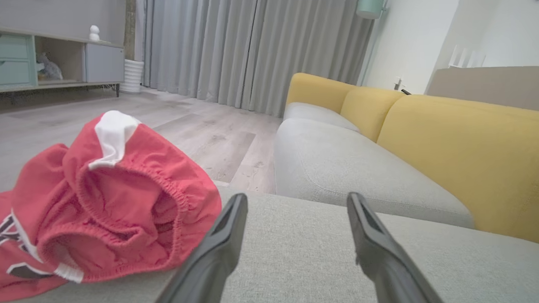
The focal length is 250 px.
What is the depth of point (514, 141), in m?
0.726
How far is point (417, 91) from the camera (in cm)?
192.5
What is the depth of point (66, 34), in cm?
206.4
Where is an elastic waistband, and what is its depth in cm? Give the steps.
Position in the image: (171, 187)
Edges: (73, 141), (102, 281)
Apparent size = √((102 − 73)² + (281 − 141)²) = 143 px
Real size ≈ 12.4 cm
Depth = focal length × real size ÷ apparent size = 250 × 12.4 ÷ 143 = 21.7 cm
